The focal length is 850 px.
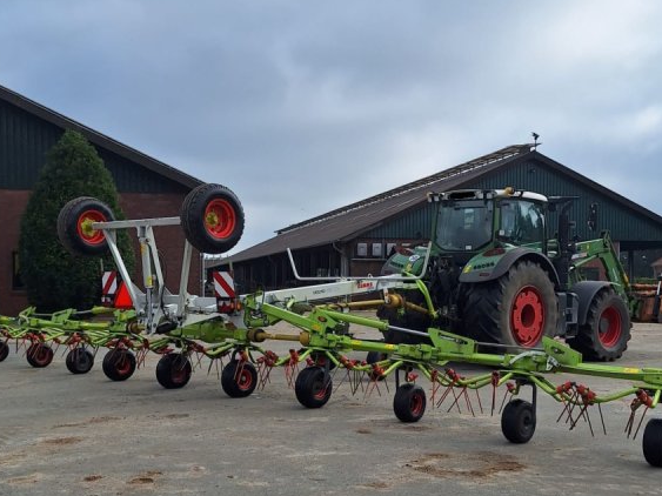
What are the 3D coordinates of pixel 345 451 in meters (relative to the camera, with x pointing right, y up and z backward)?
(0.11, -1.57, -6.44)

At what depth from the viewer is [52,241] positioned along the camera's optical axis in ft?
75.9

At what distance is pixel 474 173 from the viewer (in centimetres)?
3469

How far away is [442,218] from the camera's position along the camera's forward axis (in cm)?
1285

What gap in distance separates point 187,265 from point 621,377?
16.7 ft

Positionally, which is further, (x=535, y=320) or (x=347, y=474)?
(x=535, y=320)

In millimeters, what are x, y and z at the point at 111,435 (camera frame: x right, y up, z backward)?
(-1866, -1592, -7141)

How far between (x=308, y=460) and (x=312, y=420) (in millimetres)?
1692

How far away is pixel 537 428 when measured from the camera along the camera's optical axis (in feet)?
24.7

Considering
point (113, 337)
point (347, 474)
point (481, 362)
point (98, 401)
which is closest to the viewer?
point (347, 474)

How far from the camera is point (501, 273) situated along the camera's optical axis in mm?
11152

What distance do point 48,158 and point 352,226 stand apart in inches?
518

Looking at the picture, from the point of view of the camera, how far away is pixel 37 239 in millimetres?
23290

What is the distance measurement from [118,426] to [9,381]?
393cm

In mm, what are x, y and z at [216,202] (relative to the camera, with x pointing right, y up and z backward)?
(-1256, 496, -9382)

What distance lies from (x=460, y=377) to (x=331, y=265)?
26561 millimetres

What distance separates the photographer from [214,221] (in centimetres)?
937

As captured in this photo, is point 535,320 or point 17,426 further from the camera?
point 535,320

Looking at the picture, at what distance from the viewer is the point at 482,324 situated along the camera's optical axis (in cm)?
1114

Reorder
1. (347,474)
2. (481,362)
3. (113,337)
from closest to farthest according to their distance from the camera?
1. (347,474)
2. (481,362)
3. (113,337)

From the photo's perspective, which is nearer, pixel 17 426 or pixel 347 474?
pixel 347 474

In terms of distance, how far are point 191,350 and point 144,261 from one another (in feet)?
3.90

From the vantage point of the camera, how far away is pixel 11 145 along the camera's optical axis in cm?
2598
